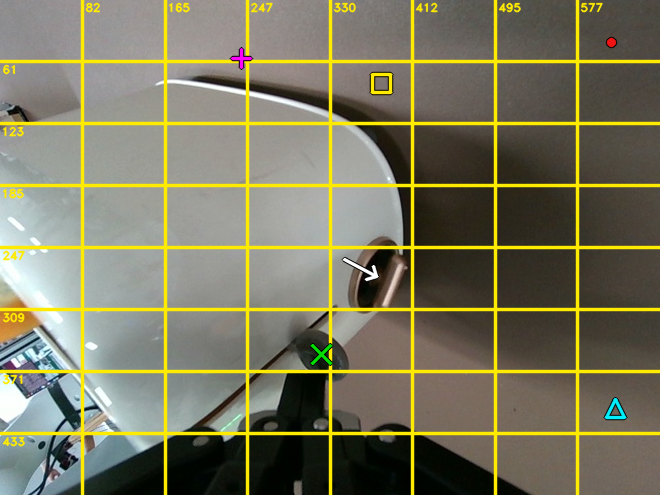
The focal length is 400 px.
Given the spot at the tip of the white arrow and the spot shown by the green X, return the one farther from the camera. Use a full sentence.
Depth comparison of the spot at the tip of the white arrow and the spot shown by the green X: the farther is the spot at the tip of the white arrow.
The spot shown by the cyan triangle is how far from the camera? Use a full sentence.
Relative to the camera, the spot shown by the cyan triangle sits at a depth of 7.8 in.
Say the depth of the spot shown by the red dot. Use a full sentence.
The z-distance from the camera to the spot shown by the red dot is 5.1 in.
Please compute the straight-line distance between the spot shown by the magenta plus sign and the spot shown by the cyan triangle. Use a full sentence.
The vector from the spot shown by the magenta plus sign to the spot shown by the cyan triangle has a length of 11.2 in.
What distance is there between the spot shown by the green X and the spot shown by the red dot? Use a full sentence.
Going straight from the spot shown by the green X to the spot shown by the red dot covers 5.8 in.
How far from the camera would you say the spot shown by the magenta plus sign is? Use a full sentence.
Seen from the camera, the spot shown by the magenta plus sign lies at a depth of 9.7 in.
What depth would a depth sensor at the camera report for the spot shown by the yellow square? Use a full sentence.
The depth of the spot shown by the yellow square is 7.6 in.
